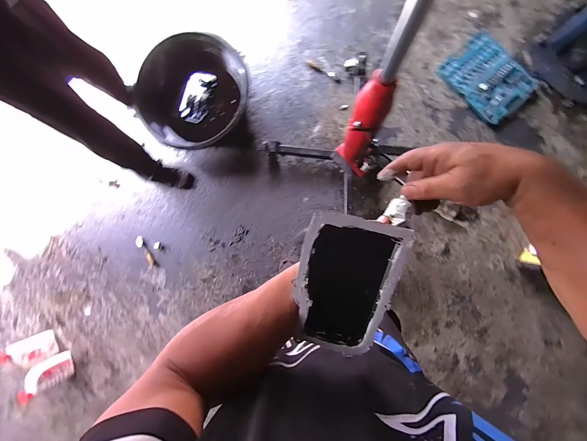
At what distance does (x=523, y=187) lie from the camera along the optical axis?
0.250 m

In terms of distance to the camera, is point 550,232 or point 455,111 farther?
point 455,111

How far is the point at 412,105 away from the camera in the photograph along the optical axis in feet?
4.112

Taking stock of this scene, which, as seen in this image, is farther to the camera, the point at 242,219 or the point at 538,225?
the point at 242,219

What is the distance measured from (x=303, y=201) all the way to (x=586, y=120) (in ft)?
4.504

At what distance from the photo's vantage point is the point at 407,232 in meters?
0.261

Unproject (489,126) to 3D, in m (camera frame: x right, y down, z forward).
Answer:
(0.934, -0.447, 1.205)

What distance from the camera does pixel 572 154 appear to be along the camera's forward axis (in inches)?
45.38

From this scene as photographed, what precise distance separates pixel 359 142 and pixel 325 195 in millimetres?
317

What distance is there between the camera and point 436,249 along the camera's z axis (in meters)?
1.245

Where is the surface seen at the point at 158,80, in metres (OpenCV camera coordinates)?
(-0.667, -0.691, 1.253)

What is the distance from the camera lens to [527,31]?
1214mm

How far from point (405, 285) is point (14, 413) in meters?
2.380

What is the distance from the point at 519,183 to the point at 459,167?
0.178ft

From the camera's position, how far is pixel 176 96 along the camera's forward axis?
130.0 cm

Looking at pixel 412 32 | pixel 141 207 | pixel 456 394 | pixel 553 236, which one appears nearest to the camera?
pixel 553 236

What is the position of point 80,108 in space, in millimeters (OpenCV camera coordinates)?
(-765, -403, 907)

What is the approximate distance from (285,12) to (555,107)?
142.7 centimetres

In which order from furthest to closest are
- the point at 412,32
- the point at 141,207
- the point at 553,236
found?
1. the point at 141,207
2. the point at 412,32
3. the point at 553,236

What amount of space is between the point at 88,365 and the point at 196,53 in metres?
1.774

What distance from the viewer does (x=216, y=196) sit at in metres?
1.364

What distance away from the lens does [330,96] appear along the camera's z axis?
50.67 inches

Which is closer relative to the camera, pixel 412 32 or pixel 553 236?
pixel 553 236
